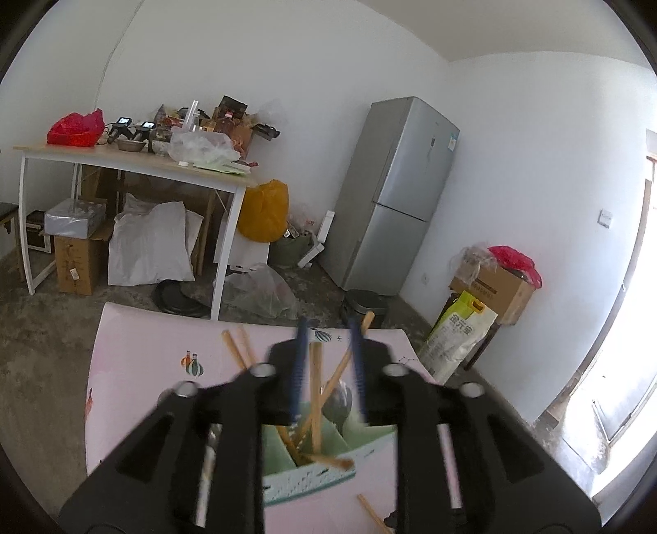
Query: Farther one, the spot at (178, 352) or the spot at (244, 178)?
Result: The spot at (244, 178) sits farther back.
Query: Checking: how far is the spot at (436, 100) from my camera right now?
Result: About 214.6 centimeters from the camera.
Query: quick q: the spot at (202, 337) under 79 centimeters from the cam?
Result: yep
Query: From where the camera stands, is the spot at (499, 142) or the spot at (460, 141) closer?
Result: The spot at (499, 142) is nearer.
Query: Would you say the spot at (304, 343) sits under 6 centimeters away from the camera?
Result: nope
